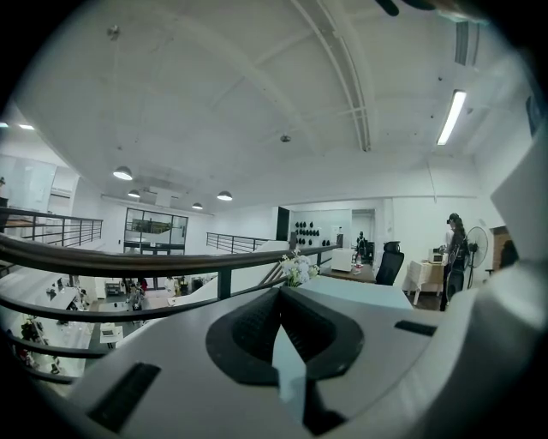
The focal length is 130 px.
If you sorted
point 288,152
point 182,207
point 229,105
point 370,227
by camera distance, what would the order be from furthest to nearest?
point 182,207 → point 370,227 → point 288,152 → point 229,105

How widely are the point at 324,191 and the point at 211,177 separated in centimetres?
467.8

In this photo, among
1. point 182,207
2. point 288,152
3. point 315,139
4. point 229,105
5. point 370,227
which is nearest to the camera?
point 229,105

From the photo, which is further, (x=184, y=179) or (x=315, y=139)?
(x=184, y=179)

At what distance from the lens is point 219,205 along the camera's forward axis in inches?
253.69

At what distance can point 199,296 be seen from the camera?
1903 mm

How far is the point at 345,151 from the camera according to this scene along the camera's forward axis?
306.9cm

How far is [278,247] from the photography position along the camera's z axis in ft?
11.612

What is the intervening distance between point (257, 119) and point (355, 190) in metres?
2.906

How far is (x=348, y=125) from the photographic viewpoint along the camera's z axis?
2.328 metres

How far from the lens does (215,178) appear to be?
5.278 metres

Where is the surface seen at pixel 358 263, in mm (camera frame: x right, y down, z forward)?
(1239, 648, 1699)

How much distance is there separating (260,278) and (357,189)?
325.2 cm

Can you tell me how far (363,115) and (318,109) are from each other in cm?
91.0

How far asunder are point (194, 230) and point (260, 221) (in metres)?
4.213

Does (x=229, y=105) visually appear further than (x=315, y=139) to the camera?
No

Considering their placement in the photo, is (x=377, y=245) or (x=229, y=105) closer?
(x=229, y=105)

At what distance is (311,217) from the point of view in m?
5.722

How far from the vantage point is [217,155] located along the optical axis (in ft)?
12.511

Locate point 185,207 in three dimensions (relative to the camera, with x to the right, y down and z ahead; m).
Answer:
(-4.790, -0.716, 6.025)

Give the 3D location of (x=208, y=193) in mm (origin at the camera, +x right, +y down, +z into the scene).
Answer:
(-3630, -1470, 6440)

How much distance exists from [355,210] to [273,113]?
461.1cm

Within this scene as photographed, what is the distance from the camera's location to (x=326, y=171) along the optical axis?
3.379 metres
